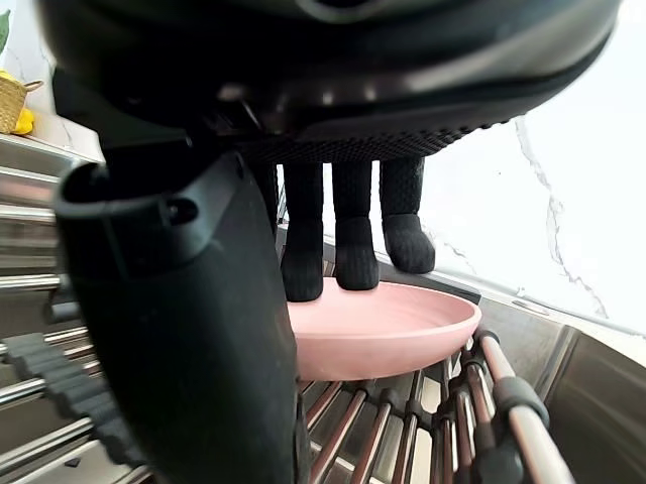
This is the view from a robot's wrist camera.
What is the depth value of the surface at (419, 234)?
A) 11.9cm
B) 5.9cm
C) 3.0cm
A
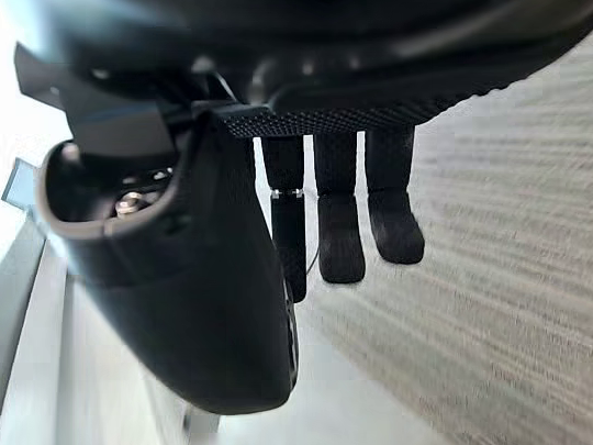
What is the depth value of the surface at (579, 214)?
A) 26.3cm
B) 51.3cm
B
